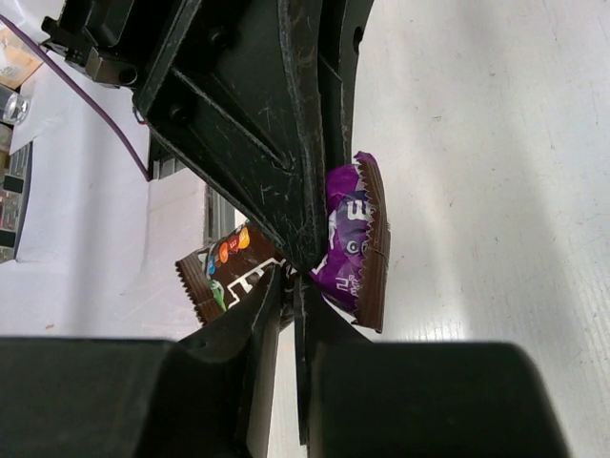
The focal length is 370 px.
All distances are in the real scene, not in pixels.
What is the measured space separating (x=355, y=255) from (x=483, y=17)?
246 mm

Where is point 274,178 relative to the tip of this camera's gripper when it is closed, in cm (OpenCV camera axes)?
(-0.4, -3.5, -2.3)

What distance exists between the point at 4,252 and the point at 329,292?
818mm

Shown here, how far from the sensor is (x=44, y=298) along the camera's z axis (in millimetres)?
576

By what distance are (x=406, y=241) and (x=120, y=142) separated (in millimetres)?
457

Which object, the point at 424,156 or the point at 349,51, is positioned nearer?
the point at 349,51

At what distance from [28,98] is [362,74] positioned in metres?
0.85

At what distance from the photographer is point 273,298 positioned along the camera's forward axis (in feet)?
0.39

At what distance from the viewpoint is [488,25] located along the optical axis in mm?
265

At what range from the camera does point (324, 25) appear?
125 millimetres

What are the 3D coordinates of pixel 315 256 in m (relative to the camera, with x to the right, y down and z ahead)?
(0.003, 0.007, 0.128)

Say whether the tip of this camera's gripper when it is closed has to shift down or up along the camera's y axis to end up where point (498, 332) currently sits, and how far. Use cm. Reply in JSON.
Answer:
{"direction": "down", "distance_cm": 4.2}

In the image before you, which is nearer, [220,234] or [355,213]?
[355,213]

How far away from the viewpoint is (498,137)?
24.6 cm

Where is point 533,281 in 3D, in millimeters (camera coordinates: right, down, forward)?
(135, 28, 219)

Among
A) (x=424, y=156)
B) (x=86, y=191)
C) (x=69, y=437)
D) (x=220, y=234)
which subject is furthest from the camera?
(x=86, y=191)

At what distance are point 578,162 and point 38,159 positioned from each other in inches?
33.05

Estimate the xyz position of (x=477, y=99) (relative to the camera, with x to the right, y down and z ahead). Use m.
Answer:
(0.120, -0.094, 0.259)

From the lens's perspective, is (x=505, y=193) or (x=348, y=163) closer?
(x=348, y=163)

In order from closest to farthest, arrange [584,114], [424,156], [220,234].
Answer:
1. [584,114]
2. [424,156]
3. [220,234]

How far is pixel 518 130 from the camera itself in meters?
0.24

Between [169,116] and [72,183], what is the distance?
57.4cm

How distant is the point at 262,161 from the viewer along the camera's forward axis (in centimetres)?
12.7

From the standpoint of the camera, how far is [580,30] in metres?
0.23

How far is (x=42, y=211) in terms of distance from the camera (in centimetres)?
65.2

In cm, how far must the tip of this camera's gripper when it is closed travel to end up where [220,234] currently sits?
24.5

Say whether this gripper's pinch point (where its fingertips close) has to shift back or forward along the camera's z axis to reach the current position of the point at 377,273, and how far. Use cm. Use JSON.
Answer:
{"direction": "back", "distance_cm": 2.5}
